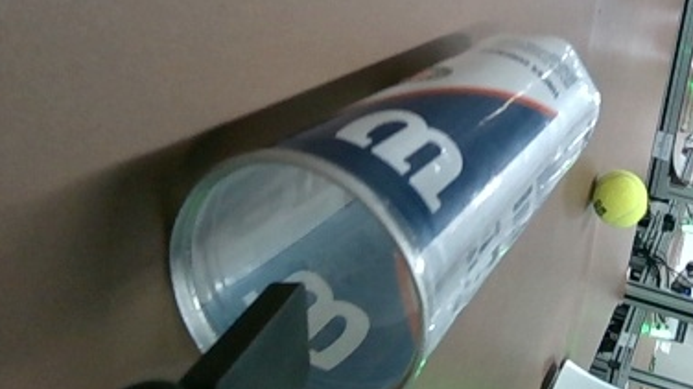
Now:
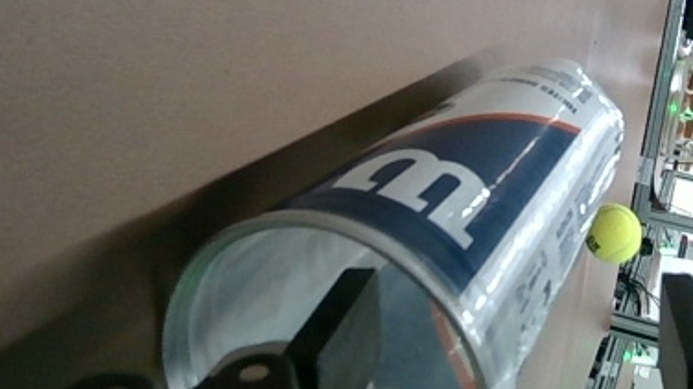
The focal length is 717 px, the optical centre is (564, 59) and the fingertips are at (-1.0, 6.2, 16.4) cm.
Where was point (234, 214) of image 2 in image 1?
[233, 150]
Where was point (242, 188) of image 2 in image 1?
[240, 131]
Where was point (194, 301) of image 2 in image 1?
[195, 214]
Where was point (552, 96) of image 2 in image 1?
[529, 70]
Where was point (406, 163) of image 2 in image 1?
[398, 125]
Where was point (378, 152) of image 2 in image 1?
[369, 109]
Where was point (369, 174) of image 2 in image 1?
[365, 131]
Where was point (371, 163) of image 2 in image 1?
[365, 120]
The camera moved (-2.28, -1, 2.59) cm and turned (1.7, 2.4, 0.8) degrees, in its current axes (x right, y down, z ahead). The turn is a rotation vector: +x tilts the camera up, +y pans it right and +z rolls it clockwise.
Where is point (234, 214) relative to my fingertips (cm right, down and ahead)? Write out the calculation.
In image 1: (233, 150)
Lens distortion: small
Corrected for the turn = (233, 150) rotated by (-1.7, -2.4, -0.8) degrees = (196, 179)
Shift in x = 196 - 234 = -38 px
Pixels from centre = 196 - 564 = -368 px
Depth = (focal length × move right - pixels from centre × move ahead) / shift = (717 × (-2.28) - (-368) × 2.59) / (-38) = (-1634.76 - (-953.12)) / (-38) = -681.64 / (-38) = 17.9 cm
Right of the camera = (x - centre x) × depth / focal length = (234 - 564) × 17.9 / 717 = -8.2 cm
Down from the camera = (y - centre y) × depth / focal length = (214 - 59) × 17.9 / 717 = 3.9 cm
Offset = (right, down, depth) - fingertips = (-8.2, 3.9, 17.9) - (-1.0, 6.2, 16.4) = (-7.2, -2.3, 1.5) cm
Between the fingers? no
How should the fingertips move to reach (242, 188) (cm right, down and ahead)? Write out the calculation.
In image 1: (240, 131)
Lens distortion: small
Corrected for the turn = (240, 131) rotated by (-1.7, -2.4, -0.8) degrees = (203, 159)
Shift in x = 203 - 242 = -39 px
Pixels from centre = 203 - 564 = -361 px
Depth = (focal length × move right - pixels from centre × move ahead) / shift = (717 × (-2.28) - (-361) × 2.59) / (-39) = (-1634.76 - (-934.99)) / (-39) = -699.77 / (-39) = 17.9 cm
Right of the camera = (x - centre x) × depth / focal length = (242 - 564) × 17.9 / 717 = -8.0 cm
Down from the camera = (y - centre y) × depth / focal length = (188 - 59) × 17.9 / 717 = 3.2 cm
Offset = (right, down, depth) - fingertips = (-8.0, 3.2, 17.9) - (-1.0, 6.2, 16.4) = (-7.0, -3.0, 1.5) cm
Between the fingers? no
